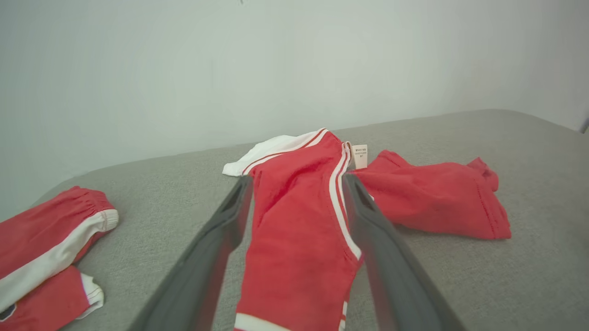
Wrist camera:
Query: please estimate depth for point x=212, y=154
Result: about 39.9 cm
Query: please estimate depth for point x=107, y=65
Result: about 43.9 cm
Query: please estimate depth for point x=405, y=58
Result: about 57.8 cm
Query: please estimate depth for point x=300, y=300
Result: about 15.9 cm
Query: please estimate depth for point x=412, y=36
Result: about 55.1 cm
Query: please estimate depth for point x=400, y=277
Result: about 6.4 cm
